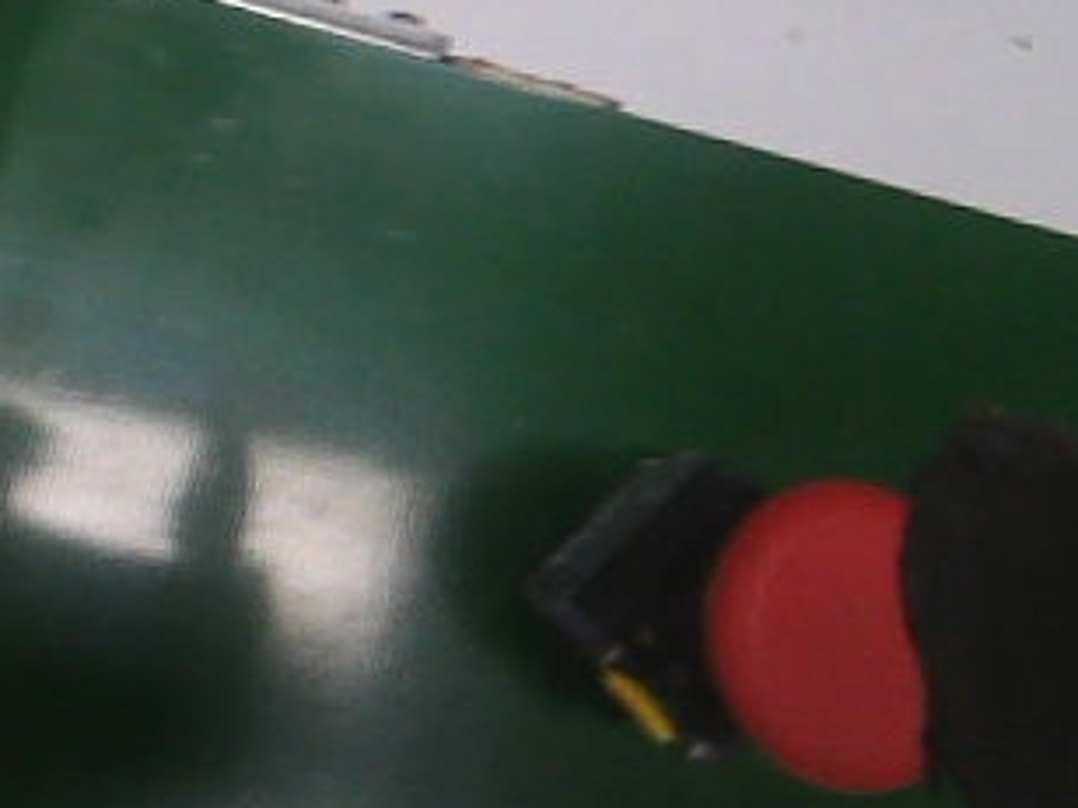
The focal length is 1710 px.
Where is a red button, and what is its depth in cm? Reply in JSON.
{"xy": [813, 652], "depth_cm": 21.0}
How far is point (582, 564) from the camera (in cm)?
25.1
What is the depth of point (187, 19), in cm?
28.6
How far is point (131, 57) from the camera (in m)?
0.284
